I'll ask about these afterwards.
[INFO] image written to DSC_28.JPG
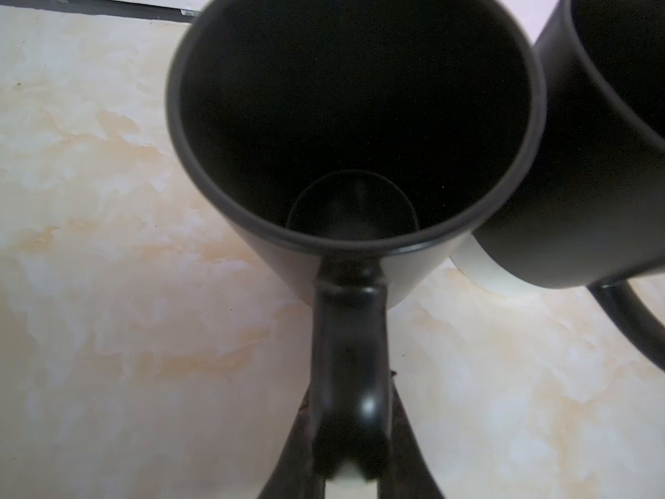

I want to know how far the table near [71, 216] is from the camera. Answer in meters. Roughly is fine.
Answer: 0.15 meters
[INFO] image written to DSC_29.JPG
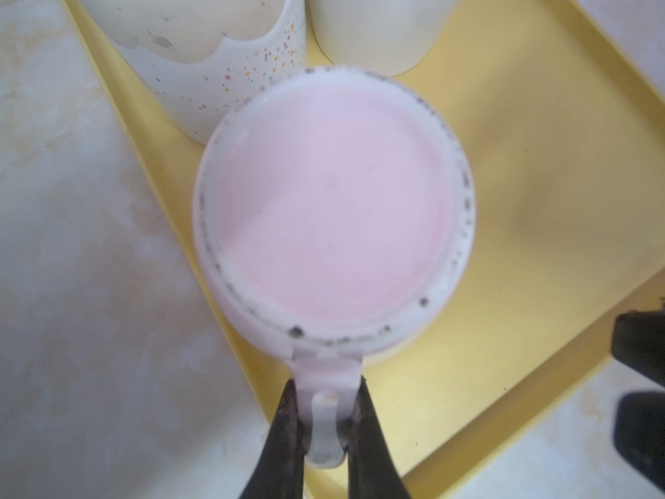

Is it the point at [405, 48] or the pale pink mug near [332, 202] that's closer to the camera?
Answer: the pale pink mug near [332, 202]
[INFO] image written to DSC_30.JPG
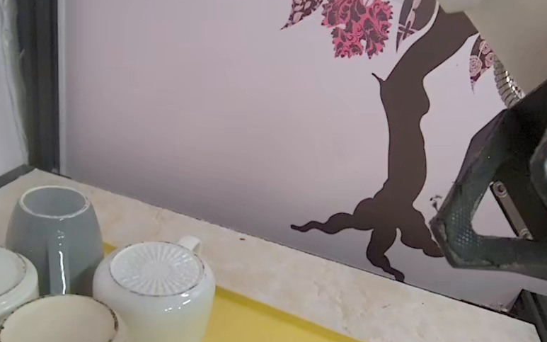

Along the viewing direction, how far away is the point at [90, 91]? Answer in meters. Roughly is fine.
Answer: 0.72 meters
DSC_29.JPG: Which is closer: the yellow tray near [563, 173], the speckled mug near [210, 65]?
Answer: the speckled mug
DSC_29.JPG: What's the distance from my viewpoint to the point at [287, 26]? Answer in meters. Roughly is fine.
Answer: 0.11 meters
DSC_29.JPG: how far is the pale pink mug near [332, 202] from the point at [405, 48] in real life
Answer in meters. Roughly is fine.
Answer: 0.13 meters
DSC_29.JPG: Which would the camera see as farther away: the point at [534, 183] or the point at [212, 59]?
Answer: the point at [534, 183]
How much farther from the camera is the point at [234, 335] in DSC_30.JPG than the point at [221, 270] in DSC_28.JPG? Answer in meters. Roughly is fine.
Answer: 0.32 meters
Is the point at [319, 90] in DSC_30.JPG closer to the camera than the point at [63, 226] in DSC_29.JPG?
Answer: no
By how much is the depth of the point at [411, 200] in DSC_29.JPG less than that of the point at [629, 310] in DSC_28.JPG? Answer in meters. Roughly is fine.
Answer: 0.04 meters
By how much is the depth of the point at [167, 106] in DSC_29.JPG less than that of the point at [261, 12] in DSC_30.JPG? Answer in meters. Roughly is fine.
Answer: 0.50 meters
